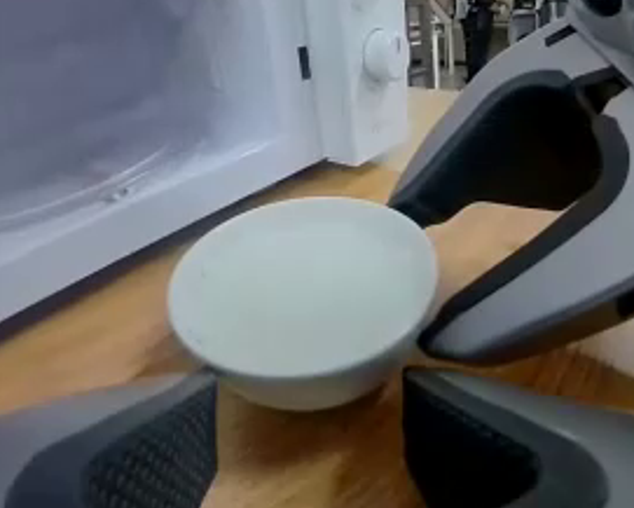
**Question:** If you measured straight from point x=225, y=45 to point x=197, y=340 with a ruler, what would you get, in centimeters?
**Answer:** Around 23.7 centimetres.

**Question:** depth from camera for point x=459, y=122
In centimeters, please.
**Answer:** Around 13.5 centimetres.

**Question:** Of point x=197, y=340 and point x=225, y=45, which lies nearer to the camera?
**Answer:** Point x=197, y=340.

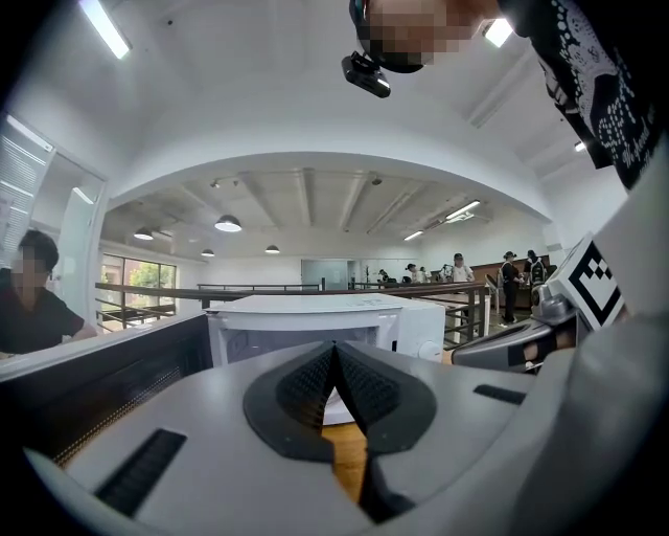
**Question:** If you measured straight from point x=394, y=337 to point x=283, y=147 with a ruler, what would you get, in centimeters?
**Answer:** Around 152.6 centimetres.

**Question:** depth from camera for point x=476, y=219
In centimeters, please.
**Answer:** Around 350.1 centimetres.

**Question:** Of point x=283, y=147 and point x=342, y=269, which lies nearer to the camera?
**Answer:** Point x=283, y=147.

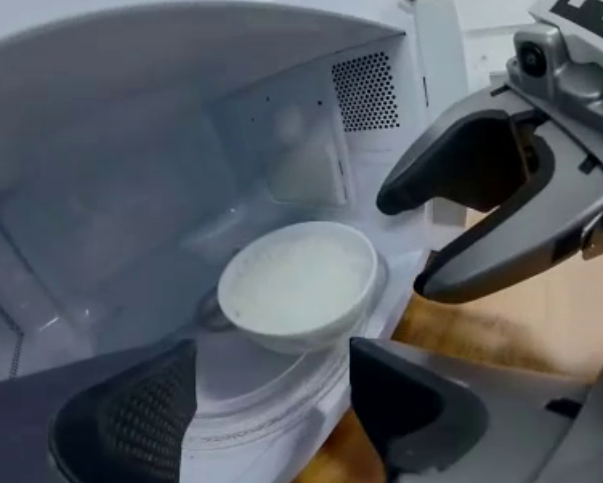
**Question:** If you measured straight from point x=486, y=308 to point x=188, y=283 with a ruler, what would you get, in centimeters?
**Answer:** Around 29.8 centimetres.

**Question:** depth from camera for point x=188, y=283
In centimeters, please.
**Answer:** Around 24.3 centimetres.

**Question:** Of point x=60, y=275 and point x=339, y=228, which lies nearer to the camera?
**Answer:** Point x=339, y=228.

